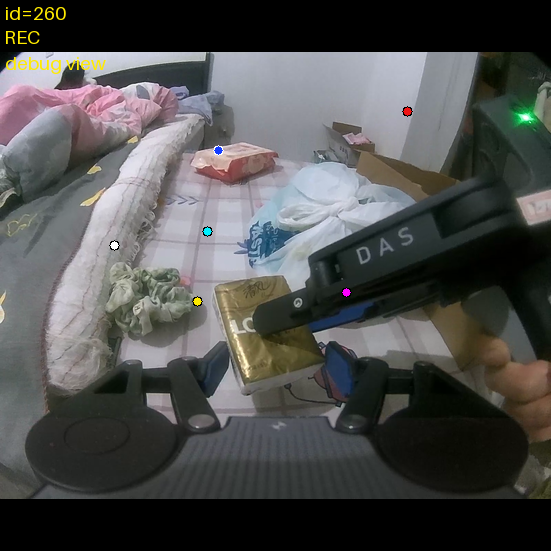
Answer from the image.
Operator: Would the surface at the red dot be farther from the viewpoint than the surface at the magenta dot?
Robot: yes
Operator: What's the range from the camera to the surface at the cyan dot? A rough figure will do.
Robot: roughly 34 cm
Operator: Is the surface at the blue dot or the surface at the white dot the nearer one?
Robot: the surface at the white dot
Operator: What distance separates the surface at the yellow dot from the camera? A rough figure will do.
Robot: roughly 25 cm
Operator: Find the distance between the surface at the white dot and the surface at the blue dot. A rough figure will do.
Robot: roughly 36 cm
